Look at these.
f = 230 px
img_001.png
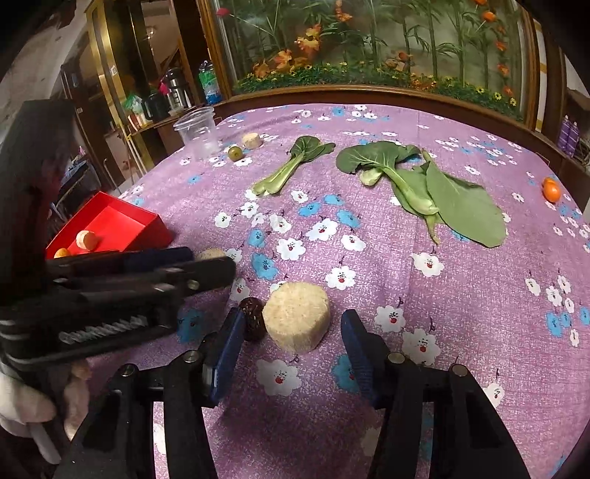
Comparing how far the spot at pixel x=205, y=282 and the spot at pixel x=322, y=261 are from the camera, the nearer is the spot at pixel x=205, y=282.
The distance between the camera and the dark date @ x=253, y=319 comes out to 12.9 cm.
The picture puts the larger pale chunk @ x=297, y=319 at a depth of 10.9 cm.
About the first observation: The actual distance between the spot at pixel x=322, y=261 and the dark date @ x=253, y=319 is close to 6.6 cm.
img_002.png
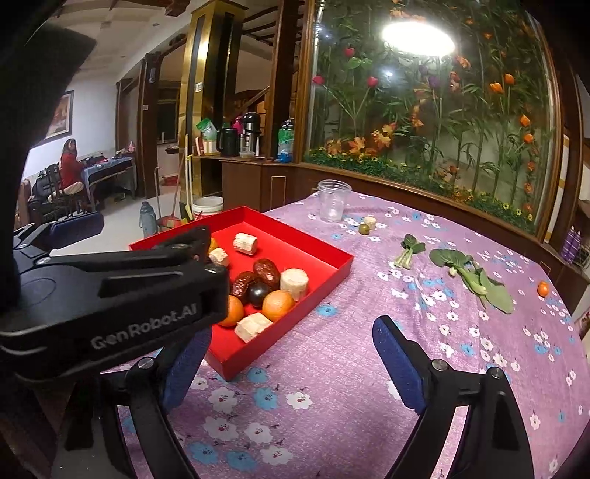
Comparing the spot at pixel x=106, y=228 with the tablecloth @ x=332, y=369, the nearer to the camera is the tablecloth @ x=332, y=369.
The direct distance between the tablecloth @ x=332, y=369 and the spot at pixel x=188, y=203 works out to 223.8 cm.
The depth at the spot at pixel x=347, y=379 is 18.1 cm.
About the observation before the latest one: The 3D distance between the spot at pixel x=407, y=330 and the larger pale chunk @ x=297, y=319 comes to 6.9 cm.
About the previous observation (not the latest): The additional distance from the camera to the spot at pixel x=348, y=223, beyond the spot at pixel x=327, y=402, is 8.6 cm.
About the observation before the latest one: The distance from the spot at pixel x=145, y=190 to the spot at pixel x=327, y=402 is 39.1 cm.
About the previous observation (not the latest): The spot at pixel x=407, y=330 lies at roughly 11.8 cm from the camera.
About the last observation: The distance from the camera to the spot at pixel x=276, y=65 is 122.9 cm.
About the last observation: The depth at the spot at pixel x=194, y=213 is 189.6 cm.
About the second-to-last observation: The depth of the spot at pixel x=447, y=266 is 14.1 cm.
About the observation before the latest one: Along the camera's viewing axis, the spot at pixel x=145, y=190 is 31.6 cm out.
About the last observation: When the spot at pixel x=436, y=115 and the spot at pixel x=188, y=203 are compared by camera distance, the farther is the spot at pixel x=188, y=203.
